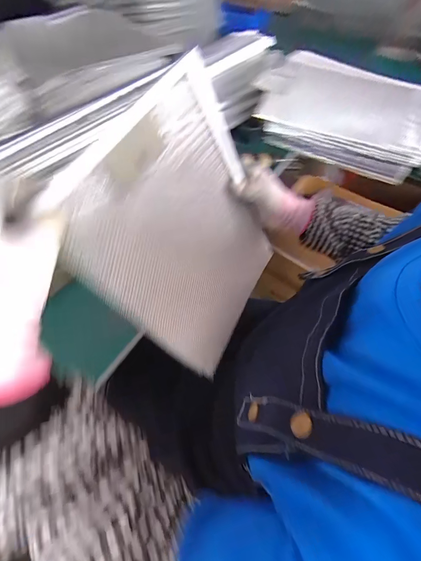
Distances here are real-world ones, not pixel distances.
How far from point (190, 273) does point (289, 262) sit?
1.348ft

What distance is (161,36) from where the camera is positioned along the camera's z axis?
733 mm

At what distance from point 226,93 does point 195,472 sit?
744 mm

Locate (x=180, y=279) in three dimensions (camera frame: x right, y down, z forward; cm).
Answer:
(-4.1, -0.2, 40.8)

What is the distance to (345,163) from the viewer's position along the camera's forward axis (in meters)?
0.681

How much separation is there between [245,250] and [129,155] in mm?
242

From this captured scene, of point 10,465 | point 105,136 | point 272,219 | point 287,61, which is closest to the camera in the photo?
point 10,465

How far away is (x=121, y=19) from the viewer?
0.691 metres

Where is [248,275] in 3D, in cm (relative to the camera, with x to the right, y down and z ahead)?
(6.5, -0.8, 50.2)

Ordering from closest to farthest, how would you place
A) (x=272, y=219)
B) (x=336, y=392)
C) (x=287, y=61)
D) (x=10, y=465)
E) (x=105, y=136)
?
1. (x=10, y=465)
2. (x=336, y=392)
3. (x=272, y=219)
4. (x=105, y=136)
5. (x=287, y=61)

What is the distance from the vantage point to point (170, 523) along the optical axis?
0.207 meters

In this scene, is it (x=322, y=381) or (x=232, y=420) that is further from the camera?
(x=232, y=420)

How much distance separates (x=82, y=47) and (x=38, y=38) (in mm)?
91

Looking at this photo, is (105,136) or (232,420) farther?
(105,136)

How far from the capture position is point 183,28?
75.9cm

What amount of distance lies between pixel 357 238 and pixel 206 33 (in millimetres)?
804

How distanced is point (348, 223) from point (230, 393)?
33.1cm

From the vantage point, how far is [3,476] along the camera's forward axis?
16.1 centimetres

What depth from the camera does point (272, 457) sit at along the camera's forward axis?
0.223m

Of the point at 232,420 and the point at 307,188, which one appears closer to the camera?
the point at 232,420

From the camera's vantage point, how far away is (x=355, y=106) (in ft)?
2.178

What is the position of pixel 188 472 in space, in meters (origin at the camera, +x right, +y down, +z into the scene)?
(-0.033, 0.280, 0.429)

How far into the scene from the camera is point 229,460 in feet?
1.452
